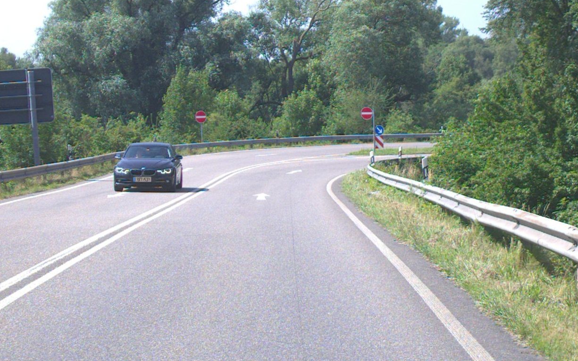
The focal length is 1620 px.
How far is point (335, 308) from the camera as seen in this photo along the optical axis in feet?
47.5

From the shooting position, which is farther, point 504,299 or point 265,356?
point 504,299

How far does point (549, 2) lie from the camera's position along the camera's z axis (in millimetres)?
67617

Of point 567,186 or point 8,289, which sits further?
point 567,186

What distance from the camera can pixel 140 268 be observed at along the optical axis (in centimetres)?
1849

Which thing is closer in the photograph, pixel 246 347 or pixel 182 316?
pixel 246 347

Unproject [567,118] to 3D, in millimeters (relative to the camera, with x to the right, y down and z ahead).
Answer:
(7448, -1650, 43285)

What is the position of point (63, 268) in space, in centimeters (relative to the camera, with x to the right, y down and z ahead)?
(-257, 100, 1841)

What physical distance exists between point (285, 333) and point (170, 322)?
1147mm

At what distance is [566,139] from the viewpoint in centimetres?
4364

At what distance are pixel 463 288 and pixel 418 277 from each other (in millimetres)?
1150

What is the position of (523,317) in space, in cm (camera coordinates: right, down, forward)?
(188, 109, 1298)

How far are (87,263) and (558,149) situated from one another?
81.1 ft

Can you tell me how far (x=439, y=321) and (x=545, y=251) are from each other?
550 centimetres

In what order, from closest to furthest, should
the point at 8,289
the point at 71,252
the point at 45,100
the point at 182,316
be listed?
1. the point at 182,316
2. the point at 8,289
3. the point at 71,252
4. the point at 45,100

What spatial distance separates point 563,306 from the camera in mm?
14416

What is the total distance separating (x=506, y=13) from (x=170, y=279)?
53.6 metres

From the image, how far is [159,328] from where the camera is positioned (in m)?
12.8

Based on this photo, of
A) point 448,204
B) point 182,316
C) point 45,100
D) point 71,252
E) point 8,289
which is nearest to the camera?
point 182,316

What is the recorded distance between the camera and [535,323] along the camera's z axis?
41.0ft

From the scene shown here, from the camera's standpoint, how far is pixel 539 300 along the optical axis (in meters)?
14.2

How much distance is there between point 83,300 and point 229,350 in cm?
356

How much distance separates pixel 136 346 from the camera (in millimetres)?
11853
